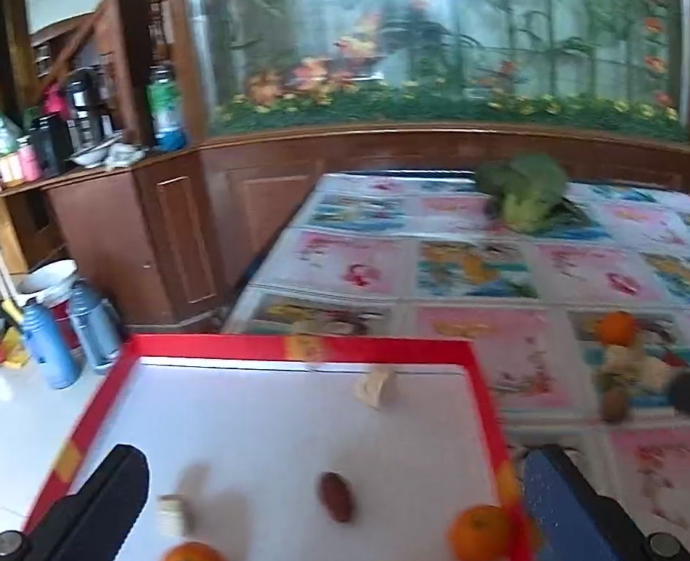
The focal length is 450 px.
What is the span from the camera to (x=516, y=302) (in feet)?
1.326

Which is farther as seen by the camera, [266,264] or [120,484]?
[266,264]

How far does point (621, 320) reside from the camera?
0.320 metres

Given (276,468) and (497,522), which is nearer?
(497,522)

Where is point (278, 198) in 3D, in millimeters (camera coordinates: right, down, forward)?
(-223, -278, 1485)

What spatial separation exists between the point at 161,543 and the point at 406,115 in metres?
1.384

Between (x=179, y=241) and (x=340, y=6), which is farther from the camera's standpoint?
(x=179, y=241)

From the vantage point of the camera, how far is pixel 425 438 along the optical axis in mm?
265

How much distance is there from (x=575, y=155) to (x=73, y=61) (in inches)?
79.31

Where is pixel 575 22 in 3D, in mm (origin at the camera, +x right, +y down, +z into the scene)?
(762, -878, 1163)

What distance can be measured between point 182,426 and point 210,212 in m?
1.360

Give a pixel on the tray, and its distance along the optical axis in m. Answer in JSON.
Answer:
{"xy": [507, 484], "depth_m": 0.210}

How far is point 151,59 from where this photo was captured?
1386 mm

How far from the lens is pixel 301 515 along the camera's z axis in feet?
0.710

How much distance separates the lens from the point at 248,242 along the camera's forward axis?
1584 millimetres

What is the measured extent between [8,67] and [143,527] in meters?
2.154

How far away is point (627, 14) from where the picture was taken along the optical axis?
43.41 inches

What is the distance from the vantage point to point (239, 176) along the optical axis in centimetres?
146.5
